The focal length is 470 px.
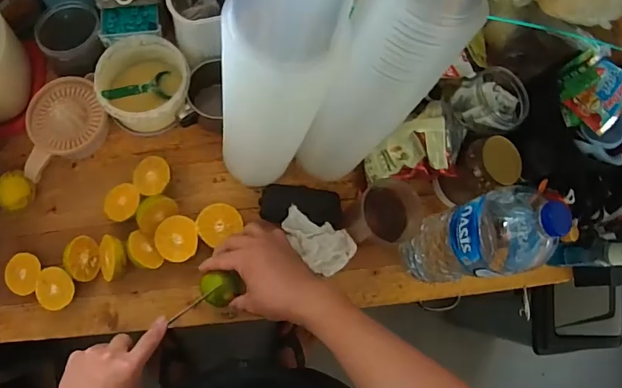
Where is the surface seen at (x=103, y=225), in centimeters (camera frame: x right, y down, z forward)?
(-28.3, 3.9, 60.5)

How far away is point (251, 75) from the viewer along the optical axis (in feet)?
1.19

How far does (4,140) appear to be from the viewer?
0.59m

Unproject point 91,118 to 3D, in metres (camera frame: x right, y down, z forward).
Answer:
(-0.279, -0.109, 0.567)

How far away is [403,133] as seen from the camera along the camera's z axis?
0.58m

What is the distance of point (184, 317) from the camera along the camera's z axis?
1.997 feet

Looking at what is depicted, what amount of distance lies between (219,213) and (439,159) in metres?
0.29

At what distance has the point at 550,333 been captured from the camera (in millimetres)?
996

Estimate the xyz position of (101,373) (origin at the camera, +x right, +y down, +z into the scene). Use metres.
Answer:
(-0.201, 0.174, 0.402)

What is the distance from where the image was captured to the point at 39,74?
0.60m

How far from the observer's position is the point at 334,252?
0.61m

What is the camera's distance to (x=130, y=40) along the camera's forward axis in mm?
554

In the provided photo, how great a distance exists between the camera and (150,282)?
0.59 metres
